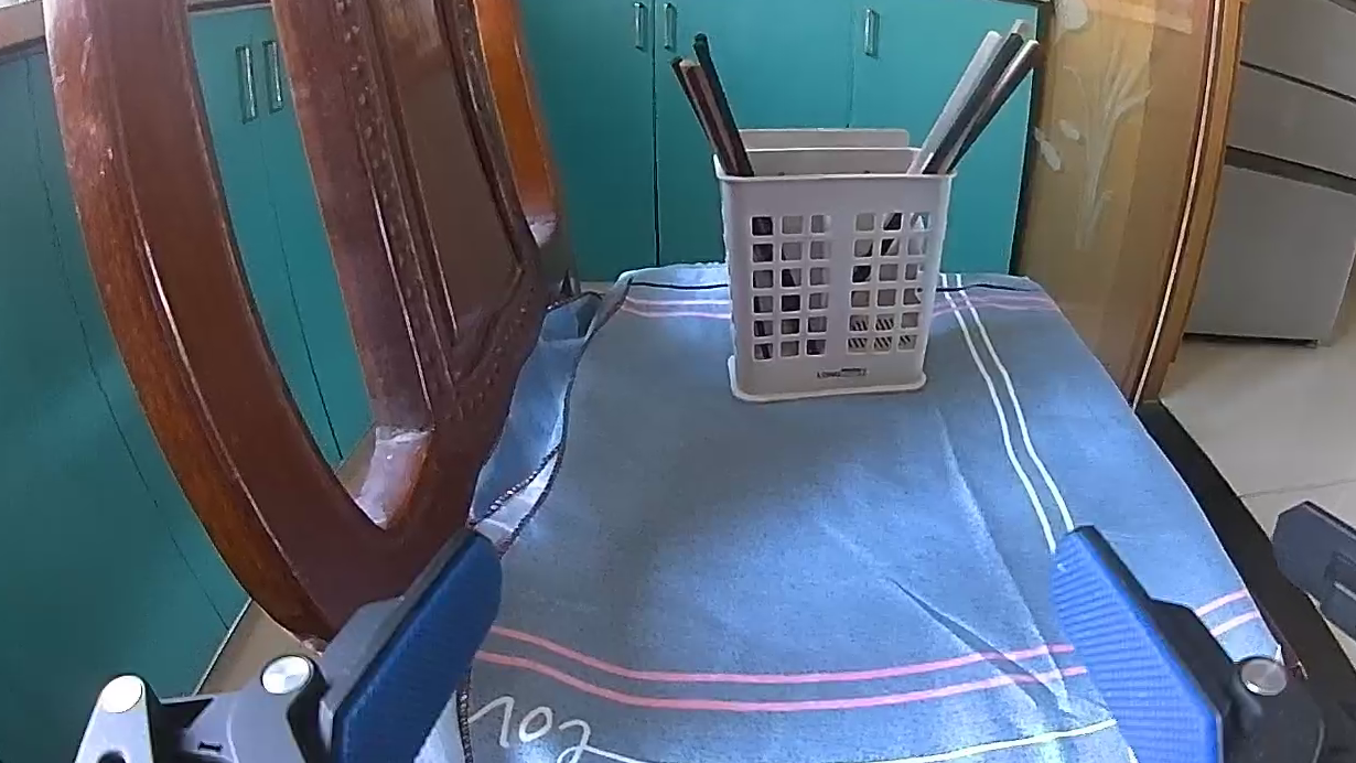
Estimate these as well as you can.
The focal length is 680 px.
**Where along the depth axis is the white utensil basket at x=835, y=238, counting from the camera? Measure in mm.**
403

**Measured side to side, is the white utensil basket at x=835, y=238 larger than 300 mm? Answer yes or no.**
no

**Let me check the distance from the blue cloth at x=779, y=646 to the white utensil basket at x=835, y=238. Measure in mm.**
236

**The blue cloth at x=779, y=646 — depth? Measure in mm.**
273

